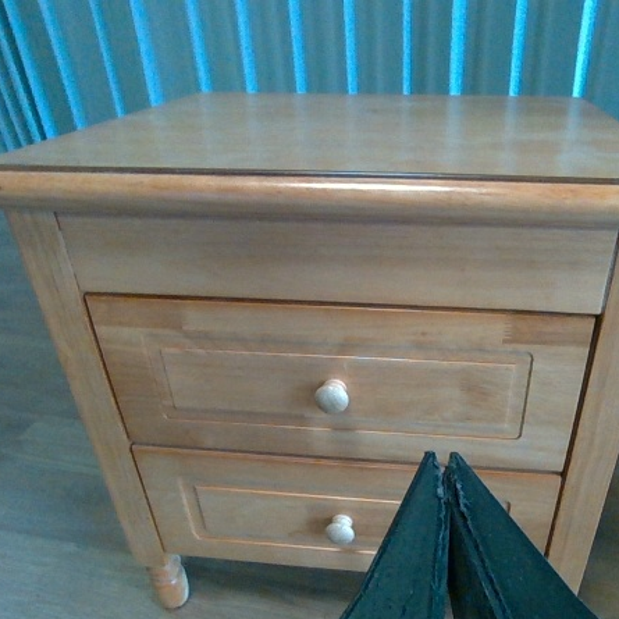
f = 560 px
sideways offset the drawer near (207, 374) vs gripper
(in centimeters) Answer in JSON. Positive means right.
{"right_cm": -15}
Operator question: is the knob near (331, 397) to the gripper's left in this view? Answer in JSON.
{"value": true}
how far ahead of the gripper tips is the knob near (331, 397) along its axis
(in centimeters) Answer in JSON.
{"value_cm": 26}
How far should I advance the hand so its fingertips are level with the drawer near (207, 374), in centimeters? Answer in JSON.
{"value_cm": 28}
